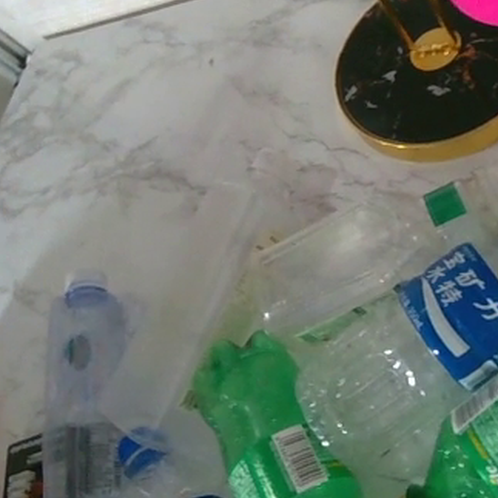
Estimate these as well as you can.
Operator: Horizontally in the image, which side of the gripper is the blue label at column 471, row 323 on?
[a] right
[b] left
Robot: a
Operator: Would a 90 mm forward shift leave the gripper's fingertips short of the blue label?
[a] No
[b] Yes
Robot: b
